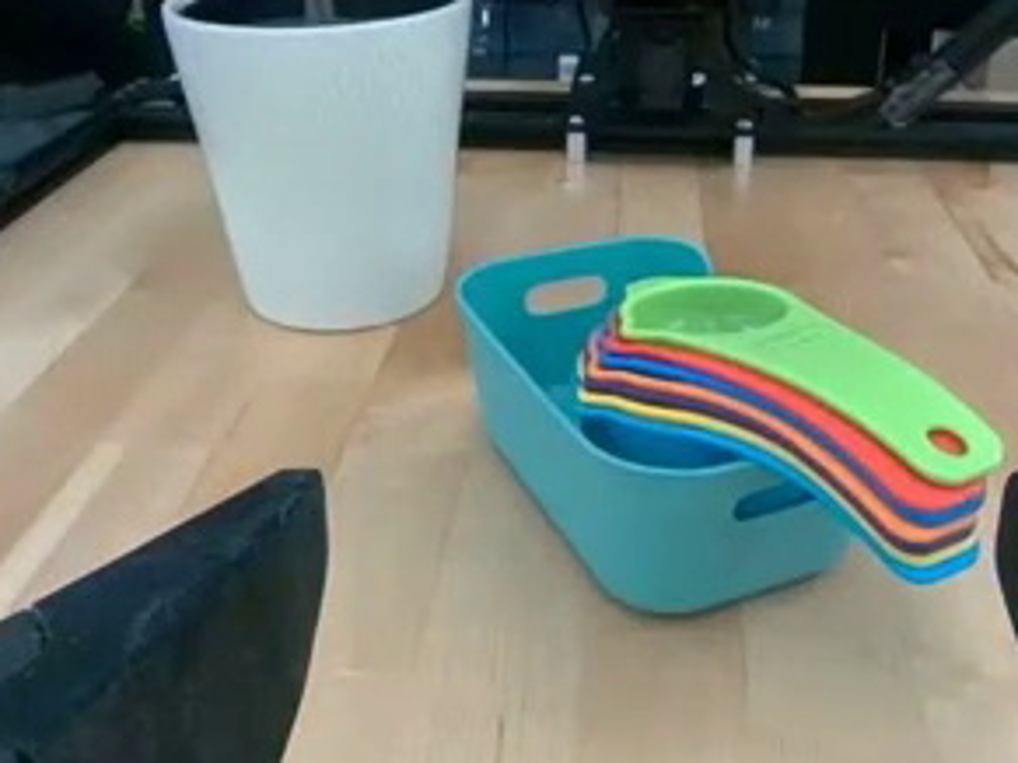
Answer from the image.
Question: Pick the nearer of the white pot near 327,99 and the basket near 694,533.
(A) the white pot
(B) the basket
Answer: B

Question: I need the width of the white pot near 327,99.
(A) 10.8 centimetres
(B) 6.5 centimetres
Answer: A

